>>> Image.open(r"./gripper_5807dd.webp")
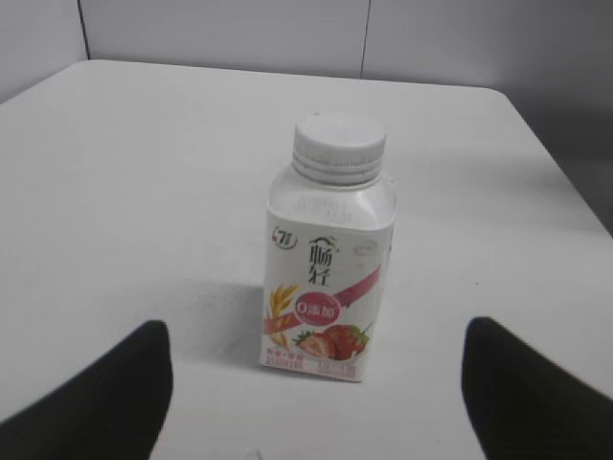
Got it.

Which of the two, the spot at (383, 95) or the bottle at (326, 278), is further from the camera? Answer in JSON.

{"value": "spot at (383, 95)"}

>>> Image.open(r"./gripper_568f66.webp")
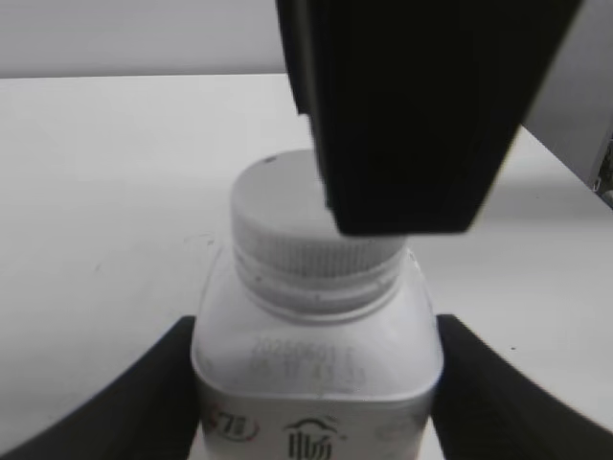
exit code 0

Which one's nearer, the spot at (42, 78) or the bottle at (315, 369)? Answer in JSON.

{"value": "bottle at (315, 369)"}

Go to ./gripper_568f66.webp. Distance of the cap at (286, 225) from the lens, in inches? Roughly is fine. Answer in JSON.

{"value_in": 4}

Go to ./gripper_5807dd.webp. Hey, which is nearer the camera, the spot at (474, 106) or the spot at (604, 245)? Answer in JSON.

{"value": "spot at (604, 245)"}

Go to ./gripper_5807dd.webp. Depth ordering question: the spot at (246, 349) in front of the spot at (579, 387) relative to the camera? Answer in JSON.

{"value": false}

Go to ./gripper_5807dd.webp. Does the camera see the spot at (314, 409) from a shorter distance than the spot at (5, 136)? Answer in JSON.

{"value": true}

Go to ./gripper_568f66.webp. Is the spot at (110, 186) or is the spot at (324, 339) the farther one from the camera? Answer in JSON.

{"value": "spot at (110, 186)"}

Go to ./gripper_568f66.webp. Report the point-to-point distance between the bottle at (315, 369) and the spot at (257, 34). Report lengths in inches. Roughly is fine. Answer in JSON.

{"value_in": 19}

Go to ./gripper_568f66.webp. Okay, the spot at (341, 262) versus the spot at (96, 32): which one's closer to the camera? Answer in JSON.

{"value": "spot at (341, 262)"}

